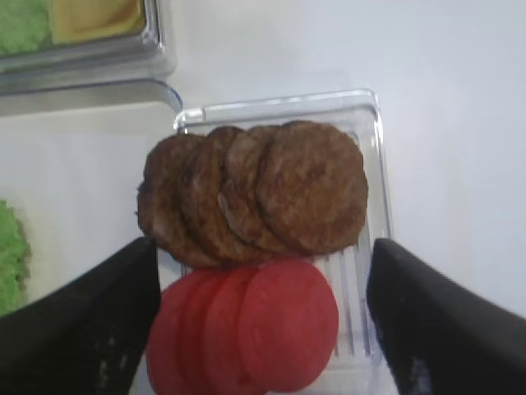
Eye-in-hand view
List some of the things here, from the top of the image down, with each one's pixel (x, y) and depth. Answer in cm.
yellow cheese slice: [67, 25], 28.9 cm
green lettuce: [25, 26], 29.9 cm
clear plastic tray: [148, 53], 28.8 cm
clear plastic tray: [71, 160], 31.7 cm
brown burger patty: [202, 177], 23.7 cm
brown burger patty: [312, 190], 25.6 cm
brown burger patty: [238, 203], 23.8 cm
brown burger patty: [160, 217], 22.7 cm
green lettuce: [13, 246], 29.4 cm
red tomato slice: [288, 318], 26.2 cm
red tomato slice: [190, 337], 22.9 cm
red tomato slice: [223, 367], 23.4 cm
red tomato slice: [164, 374], 22.1 cm

